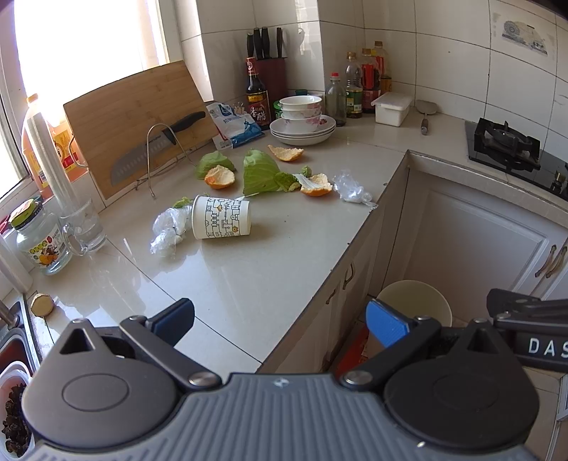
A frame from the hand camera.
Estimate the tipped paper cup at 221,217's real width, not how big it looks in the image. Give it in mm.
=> Somewhere near 61 mm.
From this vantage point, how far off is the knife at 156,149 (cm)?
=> It's about 54.9 cm away.
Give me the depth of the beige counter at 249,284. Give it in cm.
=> Estimated at 34.8 cm.
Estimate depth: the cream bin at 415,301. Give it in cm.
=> It's roughly 77.2 cm from the lens.
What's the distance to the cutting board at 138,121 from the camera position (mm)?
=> Estimated at 514 mm.
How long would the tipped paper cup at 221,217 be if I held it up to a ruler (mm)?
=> I'd put the tipped paper cup at 221,217 at 90 mm.
